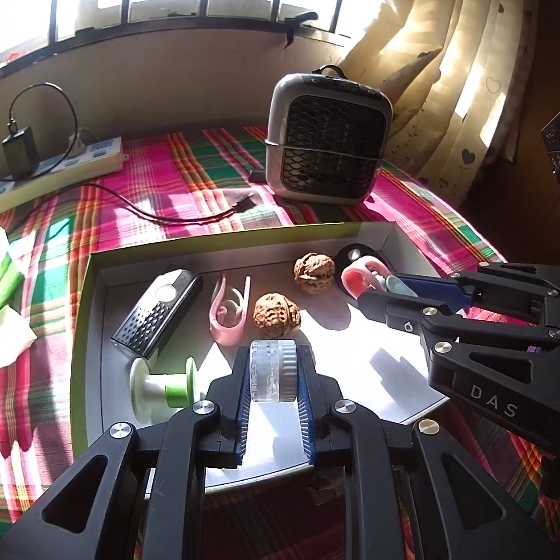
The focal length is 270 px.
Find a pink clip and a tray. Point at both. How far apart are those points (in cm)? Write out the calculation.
Pink clip: pixel (228, 313), depth ≈ 16.2 cm
Tray: pixel (377, 363), depth ≈ 16.5 cm
Gap across the image ≈ 10.1 cm
Depth gap = 16.5 − 16.2 = 0.3 cm
Straight-line distance = √(gap across the image² + depth gap²) = √(10.1² + 0.3²) = 10.1 cm
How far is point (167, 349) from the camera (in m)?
0.15
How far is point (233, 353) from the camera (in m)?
0.16
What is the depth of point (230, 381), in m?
0.09
